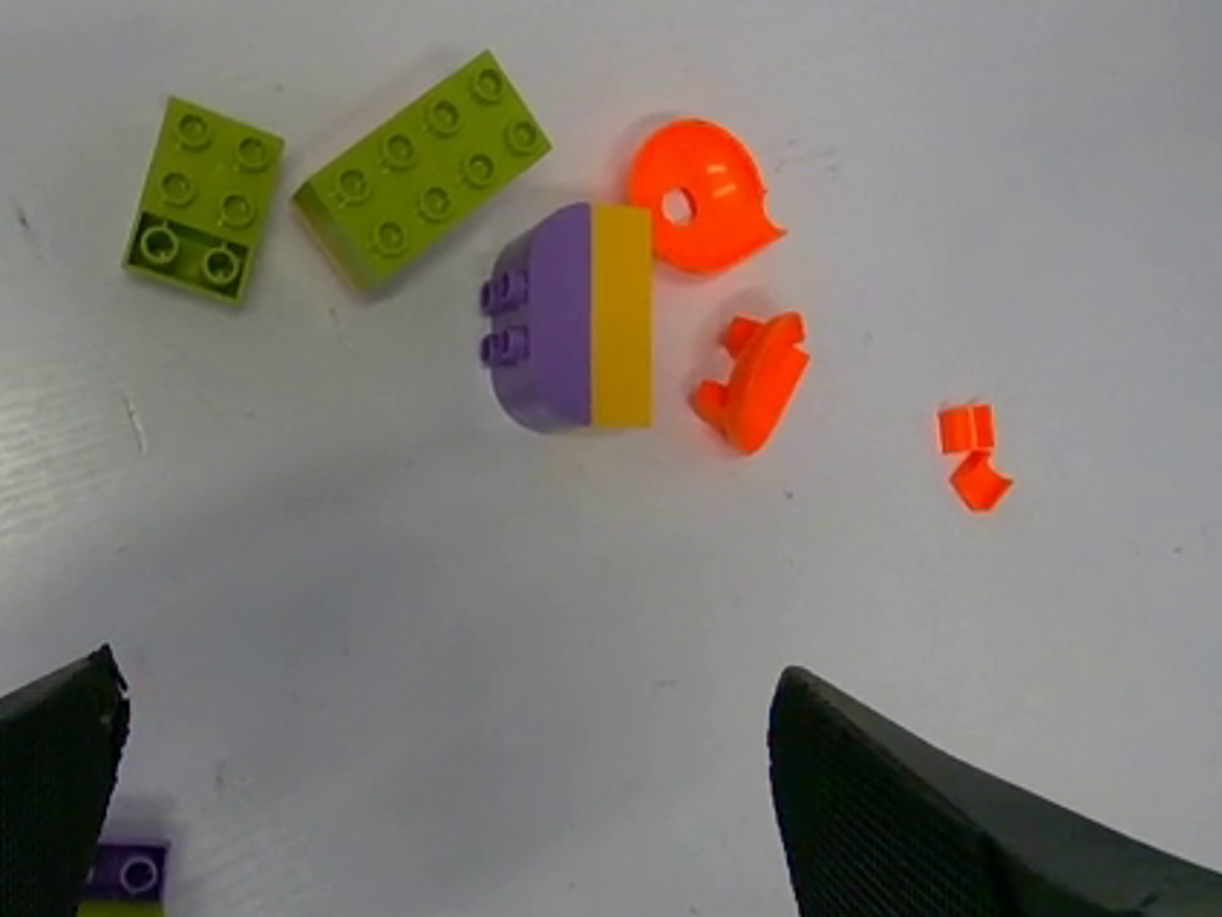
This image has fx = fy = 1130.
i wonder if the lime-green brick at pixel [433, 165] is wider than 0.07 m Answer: no
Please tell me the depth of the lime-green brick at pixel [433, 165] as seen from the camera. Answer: 11.7 in
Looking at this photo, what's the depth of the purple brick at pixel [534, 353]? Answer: 12.5 in
